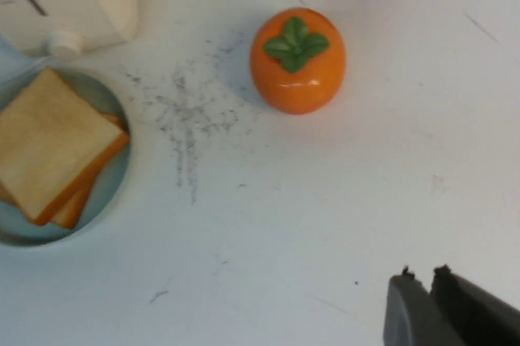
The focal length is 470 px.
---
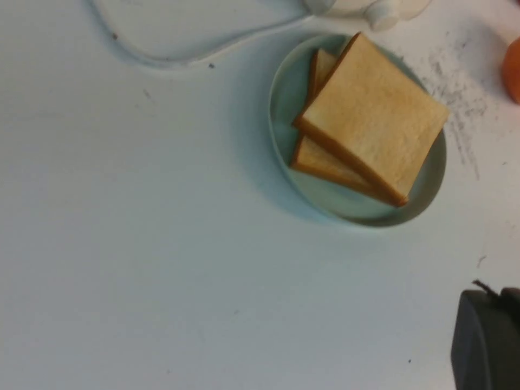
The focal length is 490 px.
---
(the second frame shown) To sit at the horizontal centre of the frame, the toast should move left.
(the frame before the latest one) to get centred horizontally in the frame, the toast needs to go right.
